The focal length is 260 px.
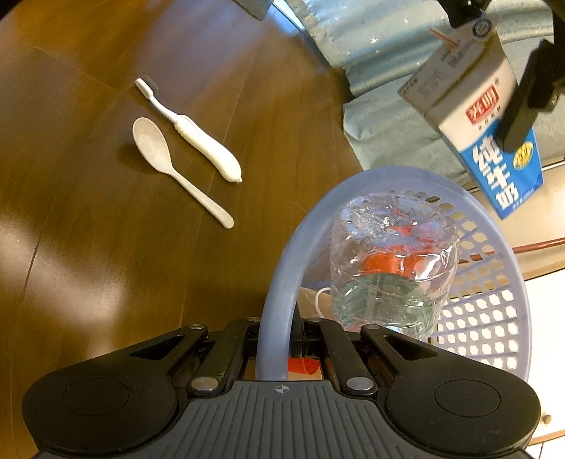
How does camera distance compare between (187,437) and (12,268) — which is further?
(12,268)

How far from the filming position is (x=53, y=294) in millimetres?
176

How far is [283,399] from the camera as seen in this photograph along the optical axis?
0.055 meters

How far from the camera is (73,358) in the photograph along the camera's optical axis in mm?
175

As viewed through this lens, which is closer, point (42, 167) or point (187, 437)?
point (187, 437)

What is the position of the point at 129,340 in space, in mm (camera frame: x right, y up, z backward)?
(-88, -73, -213)

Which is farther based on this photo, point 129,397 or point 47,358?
point 47,358

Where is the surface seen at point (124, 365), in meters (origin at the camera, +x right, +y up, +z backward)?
(-0.030, -0.031, -0.067)

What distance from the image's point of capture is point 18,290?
0.154 metres

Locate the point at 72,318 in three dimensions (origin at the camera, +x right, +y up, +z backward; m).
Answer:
(-0.126, -0.050, -0.183)

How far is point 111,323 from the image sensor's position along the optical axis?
206 mm

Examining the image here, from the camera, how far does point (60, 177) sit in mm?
197

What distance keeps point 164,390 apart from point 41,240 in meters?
0.185

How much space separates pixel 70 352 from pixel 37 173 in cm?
15.5

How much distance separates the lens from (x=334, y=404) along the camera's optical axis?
0.166 ft

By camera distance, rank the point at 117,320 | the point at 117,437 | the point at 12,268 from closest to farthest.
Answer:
the point at 117,437 → the point at 12,268 → the point at 117,320

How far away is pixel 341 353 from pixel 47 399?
0.270 ft

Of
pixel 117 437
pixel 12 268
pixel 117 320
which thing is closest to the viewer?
pixel 117 437

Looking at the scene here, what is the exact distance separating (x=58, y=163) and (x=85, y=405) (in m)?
0.227

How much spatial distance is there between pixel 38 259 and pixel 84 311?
0.057 metres

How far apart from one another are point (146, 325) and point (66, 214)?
121 millimetres

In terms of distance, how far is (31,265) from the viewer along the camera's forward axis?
0.544 ft

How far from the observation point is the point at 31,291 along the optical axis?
162 millimetres
